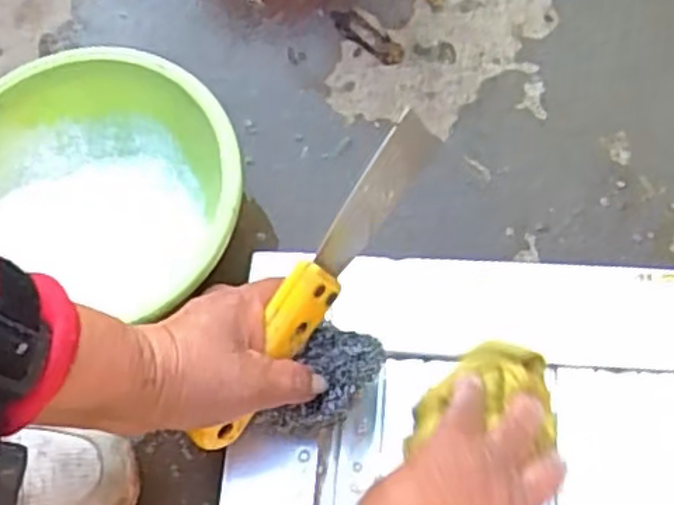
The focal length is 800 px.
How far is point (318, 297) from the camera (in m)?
0.426
